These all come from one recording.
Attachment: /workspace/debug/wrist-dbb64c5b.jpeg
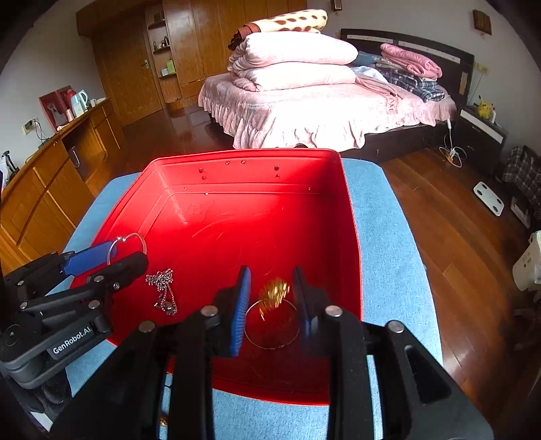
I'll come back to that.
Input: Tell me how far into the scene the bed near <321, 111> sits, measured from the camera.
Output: Depth: 78.5 cm.
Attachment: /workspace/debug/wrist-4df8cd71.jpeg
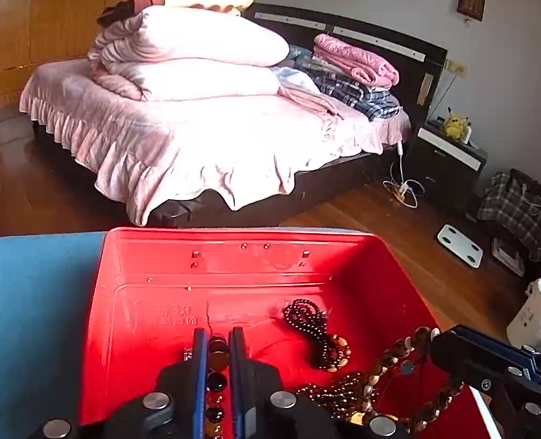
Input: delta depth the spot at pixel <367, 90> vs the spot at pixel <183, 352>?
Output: Approximately 130.6 cm.
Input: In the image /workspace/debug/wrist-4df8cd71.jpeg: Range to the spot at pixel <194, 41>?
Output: That's 88.8 cm.
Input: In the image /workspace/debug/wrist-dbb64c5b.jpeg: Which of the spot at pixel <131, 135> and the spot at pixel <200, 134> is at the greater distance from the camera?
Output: It's the spot at pixel <131, 135>.
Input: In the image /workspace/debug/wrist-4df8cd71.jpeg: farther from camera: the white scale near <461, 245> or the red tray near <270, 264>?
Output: It's the white scale.
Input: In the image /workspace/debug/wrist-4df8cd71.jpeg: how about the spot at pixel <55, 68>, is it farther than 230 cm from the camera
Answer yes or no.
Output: No
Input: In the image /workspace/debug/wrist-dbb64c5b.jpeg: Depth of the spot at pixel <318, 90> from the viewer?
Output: That's 85.7 cm.
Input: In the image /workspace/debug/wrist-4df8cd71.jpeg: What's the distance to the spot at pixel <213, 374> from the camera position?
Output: Approximately 11.2 cm.
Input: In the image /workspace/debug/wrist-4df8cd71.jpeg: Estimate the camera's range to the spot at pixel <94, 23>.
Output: Somewhere near 241.9 cm.
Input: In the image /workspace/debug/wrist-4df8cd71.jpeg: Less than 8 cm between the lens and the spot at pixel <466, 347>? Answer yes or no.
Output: No
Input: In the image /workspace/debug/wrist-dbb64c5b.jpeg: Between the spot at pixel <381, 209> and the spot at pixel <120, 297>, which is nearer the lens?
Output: Looks like the spot at pixel <120, 297>.
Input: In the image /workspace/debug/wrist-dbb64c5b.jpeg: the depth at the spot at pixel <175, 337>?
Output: 6.3 cm from the camera.
